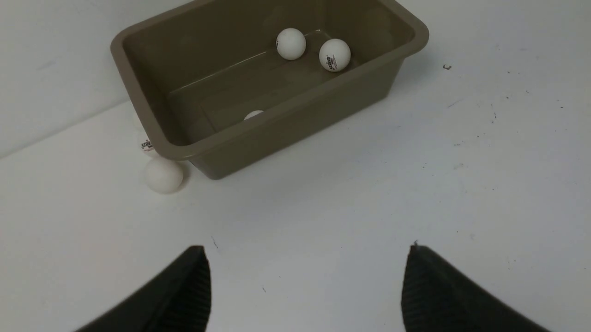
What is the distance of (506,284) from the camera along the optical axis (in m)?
0.376

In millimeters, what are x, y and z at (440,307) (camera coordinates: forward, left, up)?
(93, -32, -30)

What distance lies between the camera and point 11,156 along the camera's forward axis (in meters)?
0.519

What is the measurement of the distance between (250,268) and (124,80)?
22.9 cm

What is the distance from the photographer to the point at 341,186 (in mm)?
455

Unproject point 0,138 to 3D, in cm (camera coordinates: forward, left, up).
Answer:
(49.0, 34.8, 3.9)

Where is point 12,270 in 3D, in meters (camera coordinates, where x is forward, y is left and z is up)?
(0.421, 0.287, -0.101)

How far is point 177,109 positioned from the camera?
0.527 m

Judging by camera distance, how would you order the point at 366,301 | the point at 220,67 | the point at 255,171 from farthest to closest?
1. the point at 220,67
2. the point at 255,171
3. the point at 366,301

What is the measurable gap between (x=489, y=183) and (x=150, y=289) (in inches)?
16.83

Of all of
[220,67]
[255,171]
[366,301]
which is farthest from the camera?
[220,67]

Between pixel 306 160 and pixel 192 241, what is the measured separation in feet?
0.508

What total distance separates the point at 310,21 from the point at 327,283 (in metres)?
0.365

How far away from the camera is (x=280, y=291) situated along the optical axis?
1.268 ft

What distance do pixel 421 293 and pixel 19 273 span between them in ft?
1.467

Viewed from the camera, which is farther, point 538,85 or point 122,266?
point 538,85

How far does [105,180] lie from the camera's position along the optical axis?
0.484 metres

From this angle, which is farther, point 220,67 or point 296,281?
point 220,67

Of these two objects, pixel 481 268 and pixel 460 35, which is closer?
pixel 481 268

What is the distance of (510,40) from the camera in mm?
597

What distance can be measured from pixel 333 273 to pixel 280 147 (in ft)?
0.515

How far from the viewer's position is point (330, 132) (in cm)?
50.4

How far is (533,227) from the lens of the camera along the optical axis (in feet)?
1.344
